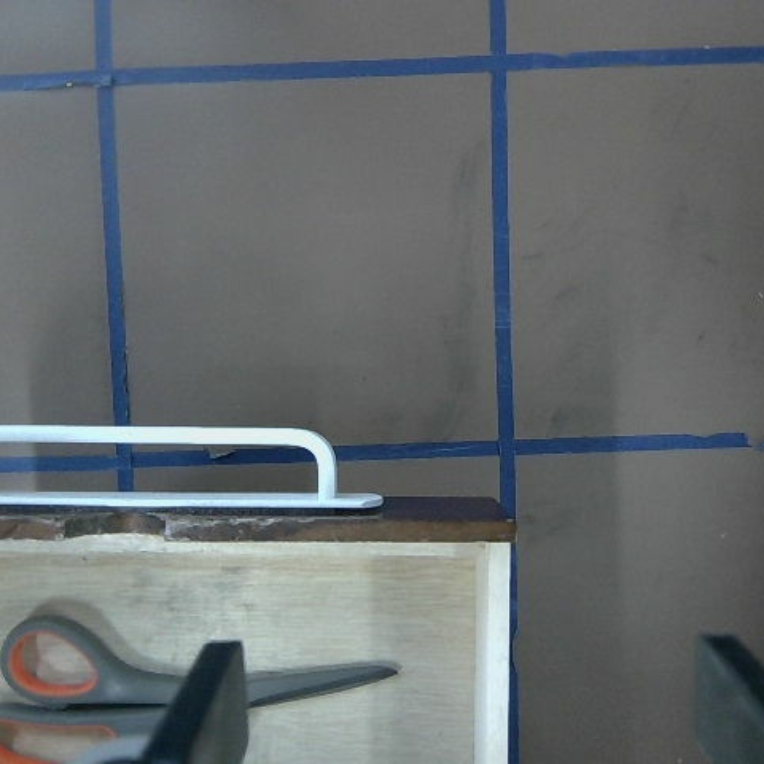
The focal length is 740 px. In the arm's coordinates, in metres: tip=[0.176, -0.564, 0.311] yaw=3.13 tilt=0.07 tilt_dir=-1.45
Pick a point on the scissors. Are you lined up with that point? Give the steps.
Scissors: at (96, 699)
Spot straight below the gripper: (444, 523)
Gap right in the picture ≈ -0.165 m
Gap up in the picture ≈ -0.093 m
Picture right, in the arm's axes = (cos(yaw), sin(yaw)) = (cos(3.13), sin(3.13)) = (-1.000, 0.012)
Picture up, in the arm's axes = (-sin(yaw), cos(yaw)) = (-0.012, -1.000)
Move = gap right × picture right + gap up × picture up = -0.165 × (-1.000, 0.012) + (-0.093) × (-0.012, -1.000) = (0.166, 0.091) m
Goal = tip + move = (0.176, -0.564) + (0.166, 0.091) = (0.342, -0.473) m
Distance to move = √(0.166² + 0.091²) = 0.189 m
Lined up (within 0.02 m)? 0.189 ≥ 0.02, so no
